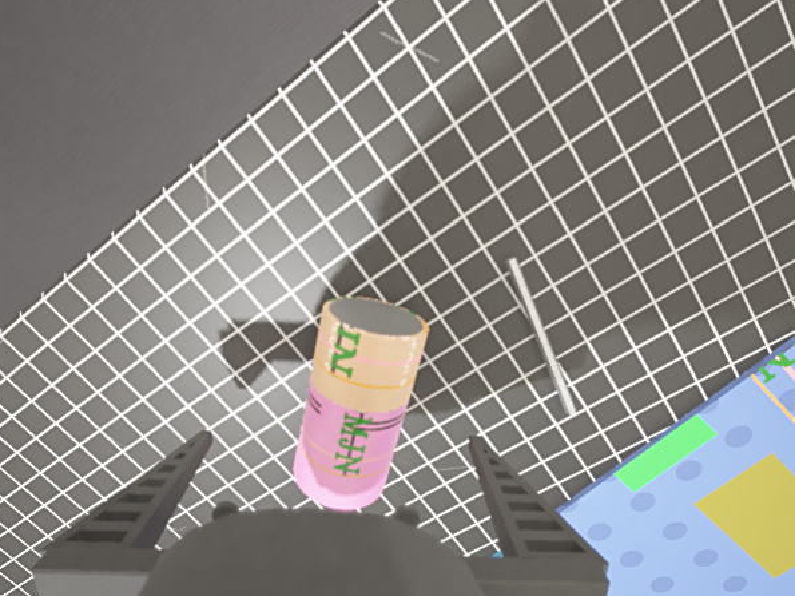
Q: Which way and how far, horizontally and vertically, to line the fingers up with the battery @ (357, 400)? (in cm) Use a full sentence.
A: Lining up the fingers on the battery @ (357, 400) means moving them 0.6cm right and 2.2cm up.
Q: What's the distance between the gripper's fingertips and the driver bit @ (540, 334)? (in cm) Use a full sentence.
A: The gap from the gripper tips to the driver bit @ (540, 334) is around 7.7cm.
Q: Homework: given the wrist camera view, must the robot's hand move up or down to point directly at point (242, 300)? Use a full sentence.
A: Judging by the wrist camera, the tool tip reaches alignment with point (242, 300) by moving up.
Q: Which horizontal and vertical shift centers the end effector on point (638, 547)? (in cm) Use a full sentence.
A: The in-plane displacement between the gripper axis and point (638, 547) amounts to 12.2cm right and 6.5cm down.
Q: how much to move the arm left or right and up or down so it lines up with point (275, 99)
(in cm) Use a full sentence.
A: The alignment correction needed for point (275, 99) in the gripper's frame is 1.9cm left and 10.5cm up.
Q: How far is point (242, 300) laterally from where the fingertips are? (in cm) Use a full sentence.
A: To line the gripper up with point (242, 300), it needs to move 3.5cm left.
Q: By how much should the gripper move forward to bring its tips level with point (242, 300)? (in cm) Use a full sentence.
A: Measured along the approach axis, the fingertips are short of point (242, 300) by 2.2cm.
